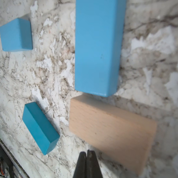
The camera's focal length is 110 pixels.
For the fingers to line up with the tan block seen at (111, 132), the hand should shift 1.7 cm to the right.
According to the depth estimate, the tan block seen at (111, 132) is 7.0 cm from the camera.
